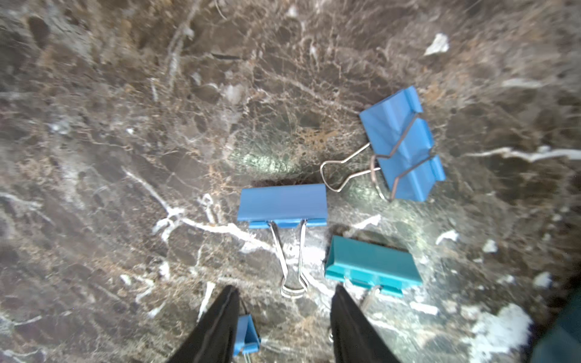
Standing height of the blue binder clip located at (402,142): 1.9 cm
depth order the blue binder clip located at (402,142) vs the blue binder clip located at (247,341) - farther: The blue binder clip located at (247,341)
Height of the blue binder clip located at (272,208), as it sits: 2.3 cm
